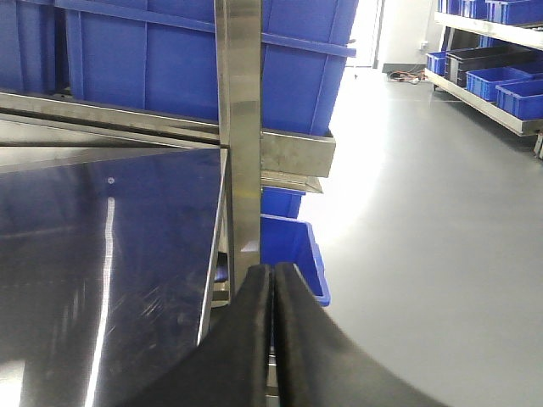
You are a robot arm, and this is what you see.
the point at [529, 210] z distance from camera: 215 cm
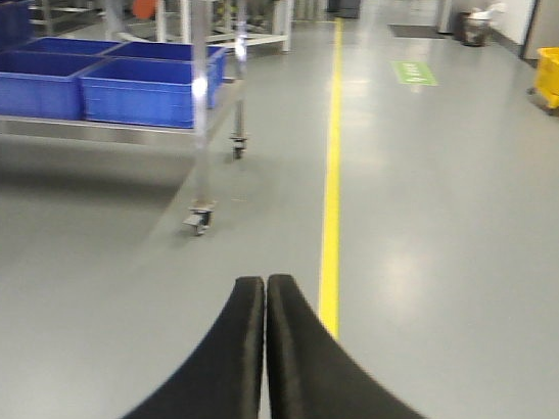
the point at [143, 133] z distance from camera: 178 cm
